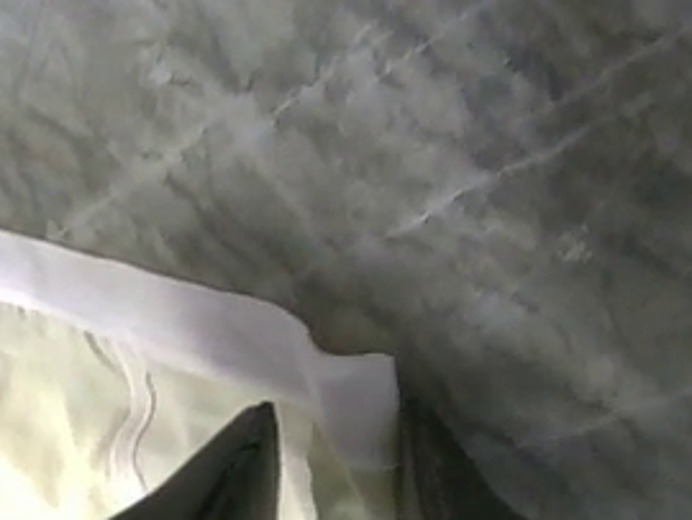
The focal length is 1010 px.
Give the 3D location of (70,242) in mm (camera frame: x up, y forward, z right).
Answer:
(3, 204, -55)

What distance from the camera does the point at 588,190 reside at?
120 mm

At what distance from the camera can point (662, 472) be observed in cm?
12.3

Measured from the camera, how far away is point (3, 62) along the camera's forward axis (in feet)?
0.668

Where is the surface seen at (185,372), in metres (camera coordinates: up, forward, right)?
(-0.021, 0.183, -0.029)

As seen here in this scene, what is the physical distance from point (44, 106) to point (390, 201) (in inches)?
3.43

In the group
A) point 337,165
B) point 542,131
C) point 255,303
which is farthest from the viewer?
point 255,303

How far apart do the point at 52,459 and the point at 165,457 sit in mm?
41

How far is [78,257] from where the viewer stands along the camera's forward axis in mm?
203

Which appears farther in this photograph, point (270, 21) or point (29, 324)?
point (29, 324)

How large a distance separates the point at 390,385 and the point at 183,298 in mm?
49

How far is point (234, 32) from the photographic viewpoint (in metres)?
0.155

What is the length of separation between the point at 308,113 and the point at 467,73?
0.030 metres

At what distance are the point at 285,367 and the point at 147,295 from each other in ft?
0.126

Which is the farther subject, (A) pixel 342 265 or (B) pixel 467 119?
(A) pixel 342 265

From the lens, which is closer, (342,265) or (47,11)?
(342,265)

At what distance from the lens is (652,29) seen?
0.359 ft

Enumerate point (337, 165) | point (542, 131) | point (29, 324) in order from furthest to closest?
1. point (29, 324)
2. point (337, 165)
3. point (542, 131)

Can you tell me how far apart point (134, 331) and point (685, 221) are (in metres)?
0.113

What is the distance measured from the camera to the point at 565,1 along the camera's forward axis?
0.380ft

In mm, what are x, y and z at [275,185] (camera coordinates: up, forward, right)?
(11, 158, -11)

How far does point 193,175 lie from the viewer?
172 millimetres

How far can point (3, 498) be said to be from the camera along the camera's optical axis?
241 millimetres
